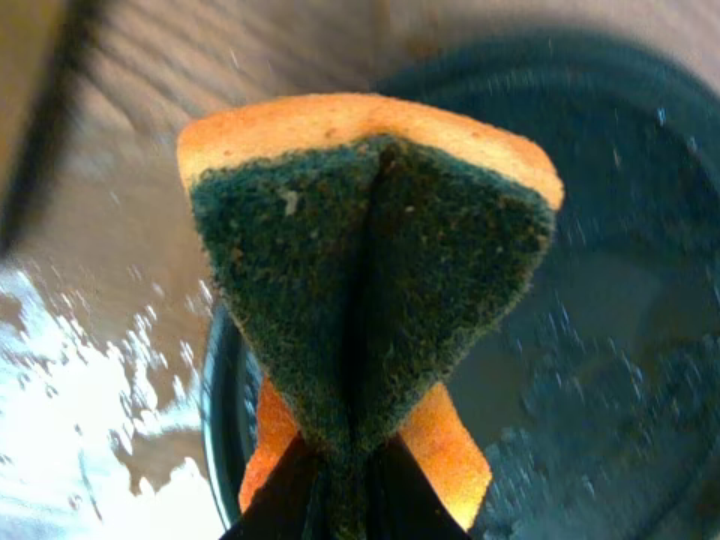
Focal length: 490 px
**Of the two, point (63, 347) and point (605, 351), which one is farther back?
1. point (63, 347)
2. point (605, 351)**
2

**Depth estimate for point (164, 195), please.
1. 37.1 centimeters
2. 12.6 centimeters
3. 21.7 centimeters**
3

**So how far away from us is point (420, 63) in this picture?
1. 47.5 centimeters
2. 95.0 centimeters
3. 23.8 centimeters**
3

**Which has more distance from the camera: point (465, 107) or point (329, 488)?
1. point (465, 107)
2. point (329, 488)**
1

**What is the distance between point (420, 63) and point (164, 195), measured point to point?
1. 7.7 centimeters
2. 2.5 centimeters
3. 4.4 centimeters
4. 13.7 centimeters**
4

**How far away from the viewer does point (54, 42) sit?
1. 32.7 centimeters
2. 19.4 centimeters
3. 55.3 centimeters**
2

**how far is point (465, 107) from point (63, 347) in real life
1. 54.5 centimeters
2. 34.7 centimeters
3. 22.1 centimeters**
3

**I need the actual distance from point (605, 351) to point (54, 42), not the on-screen one.
1. 32.2 centimeters
2. 53.4 centimeters**
1

